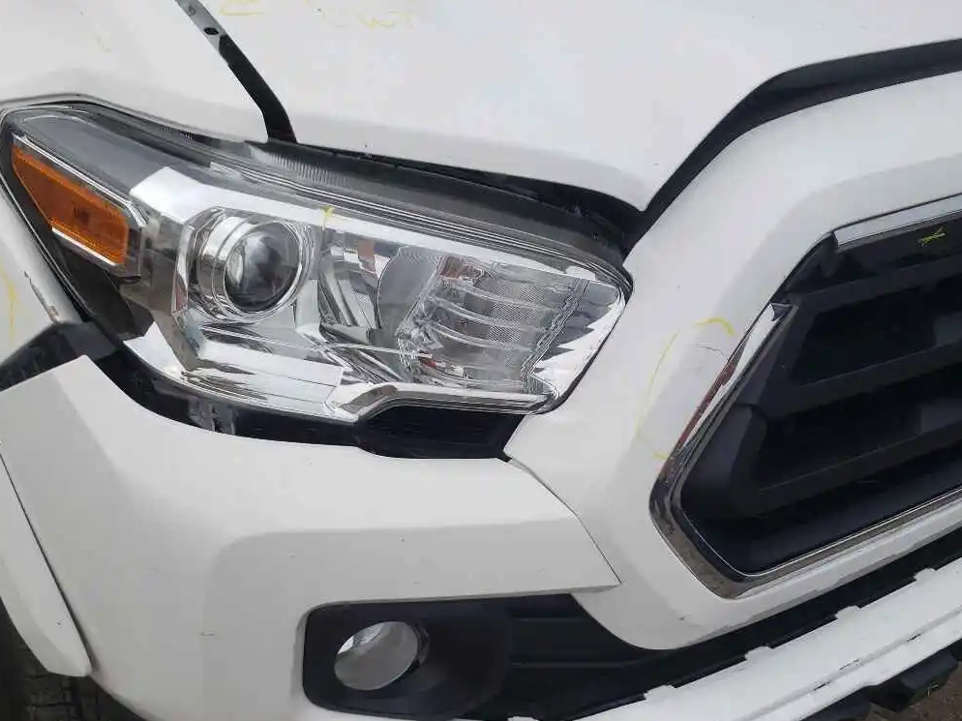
Kindly provide the distance between the white bumper cover near (587, 474) and the black trim piece under bumper near (936, 668). [m] Just the number.
Answer:
0.58
How far is the black trim piece under bumper near (936, 668) from where the picture was taken, in m? Just the number.
Answer:
1.72
